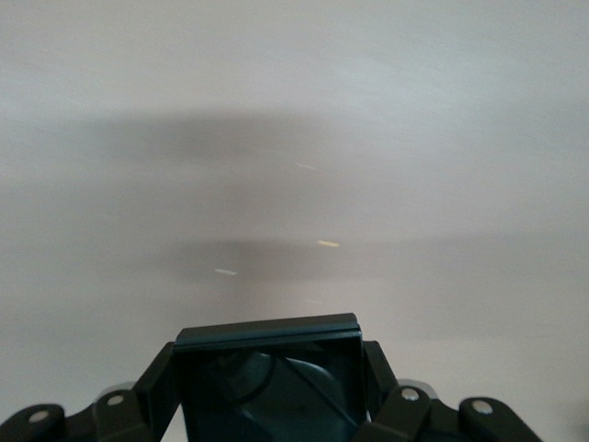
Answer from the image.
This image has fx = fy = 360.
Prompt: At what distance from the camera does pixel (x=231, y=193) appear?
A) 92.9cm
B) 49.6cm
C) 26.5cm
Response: C

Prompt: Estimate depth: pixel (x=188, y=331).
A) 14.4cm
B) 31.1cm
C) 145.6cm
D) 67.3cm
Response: A

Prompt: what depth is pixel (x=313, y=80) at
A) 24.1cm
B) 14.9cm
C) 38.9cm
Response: A

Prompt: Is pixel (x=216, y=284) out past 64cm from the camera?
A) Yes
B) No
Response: B

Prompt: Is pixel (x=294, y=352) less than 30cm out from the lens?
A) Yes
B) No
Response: A

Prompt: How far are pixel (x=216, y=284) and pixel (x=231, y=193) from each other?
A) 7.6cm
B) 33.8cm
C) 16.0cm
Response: A

